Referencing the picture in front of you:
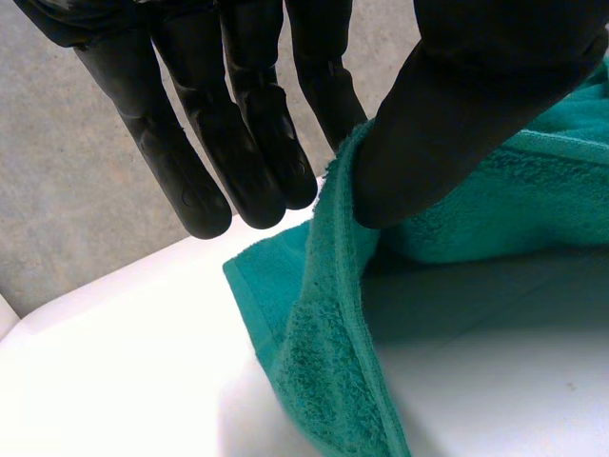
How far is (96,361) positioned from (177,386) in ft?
0.463

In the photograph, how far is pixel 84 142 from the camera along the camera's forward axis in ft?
1.997

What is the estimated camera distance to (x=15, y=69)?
0.559 metres

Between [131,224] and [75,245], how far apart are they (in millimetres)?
98

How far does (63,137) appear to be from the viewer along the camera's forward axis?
598mm

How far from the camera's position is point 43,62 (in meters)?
0.567

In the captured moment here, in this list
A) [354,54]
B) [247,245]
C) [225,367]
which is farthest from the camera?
[354,54]

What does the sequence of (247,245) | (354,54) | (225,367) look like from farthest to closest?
1. (354,54)
2. (247,245)
3. (225,367)

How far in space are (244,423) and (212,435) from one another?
2.1cm

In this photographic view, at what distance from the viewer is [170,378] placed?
0.301 m

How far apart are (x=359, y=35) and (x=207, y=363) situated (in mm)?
648

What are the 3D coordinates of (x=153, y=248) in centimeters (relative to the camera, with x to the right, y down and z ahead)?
(-27.7, 3.2, 68.0)

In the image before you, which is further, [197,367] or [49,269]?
[49,269]

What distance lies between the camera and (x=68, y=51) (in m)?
0.573

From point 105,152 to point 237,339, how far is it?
0.471 meters

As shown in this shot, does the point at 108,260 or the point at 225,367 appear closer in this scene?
the point at 225,367

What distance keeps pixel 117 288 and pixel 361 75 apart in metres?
0.574

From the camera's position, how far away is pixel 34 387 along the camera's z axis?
14.89 inches

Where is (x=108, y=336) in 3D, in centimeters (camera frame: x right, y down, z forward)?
(-22.0, 11.8, 41.6)

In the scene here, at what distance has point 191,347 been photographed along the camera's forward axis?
33.1 cm

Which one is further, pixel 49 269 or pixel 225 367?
pixel 49 269

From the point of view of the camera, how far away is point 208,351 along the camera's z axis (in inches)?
12.38

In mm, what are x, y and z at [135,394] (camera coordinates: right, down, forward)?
(-137, 131, 299)
